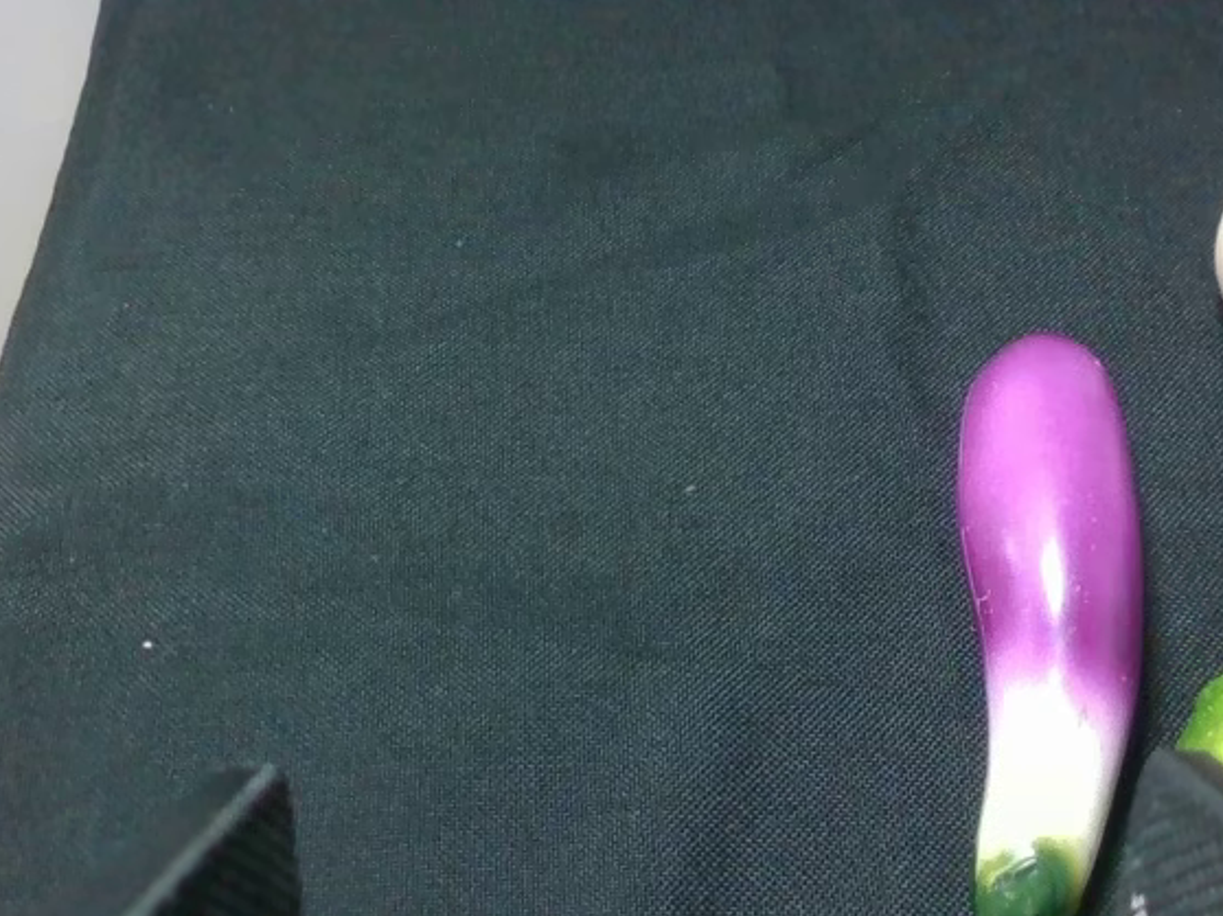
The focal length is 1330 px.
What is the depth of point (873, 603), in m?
0.398
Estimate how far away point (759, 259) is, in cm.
47.1
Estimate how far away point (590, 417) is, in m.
0.437
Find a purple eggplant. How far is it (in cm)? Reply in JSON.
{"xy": [1044, 496], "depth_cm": 37.1}
